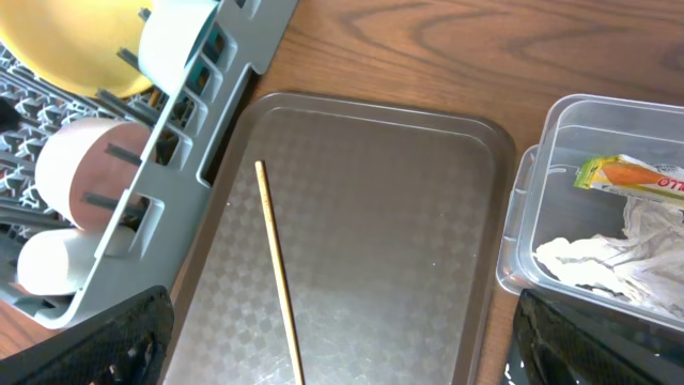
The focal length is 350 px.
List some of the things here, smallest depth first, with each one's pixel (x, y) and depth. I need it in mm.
1. white crumpled tissue: [644, 268], 259 mm
2. yellow snack wrapper: [621, 174], 272 mm
3. white cup: [74, 163], 291 mm
4. clear plastic bin: [545, 205], 303 mm
5. white cup: [53, 262], 306 mm
6. white cup: [171, 34], 322 mm
7. gray tray: [390, 219], 341 mm
8. gray dish rack: [187, 126], 352 mm
9. yellow plate: [72, 45], 369 mm

